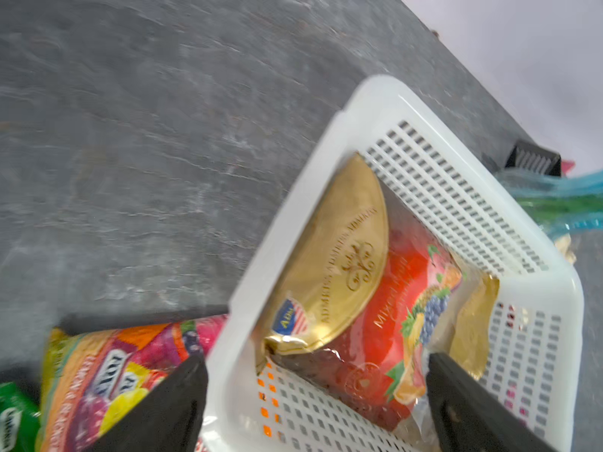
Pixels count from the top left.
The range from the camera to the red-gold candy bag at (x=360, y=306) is 8.3 inches.
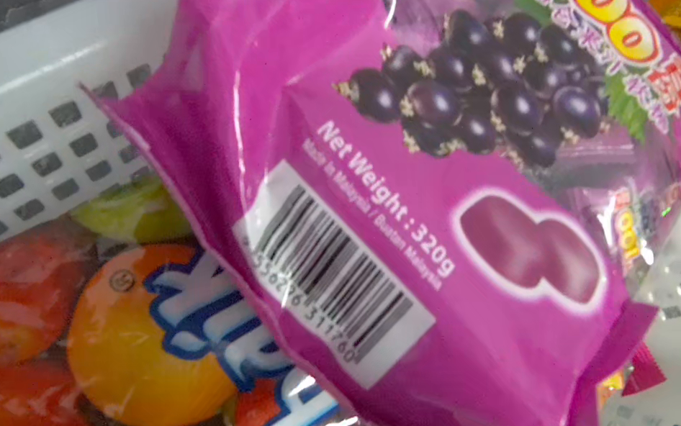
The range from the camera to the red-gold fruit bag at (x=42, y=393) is 5.1 inches.
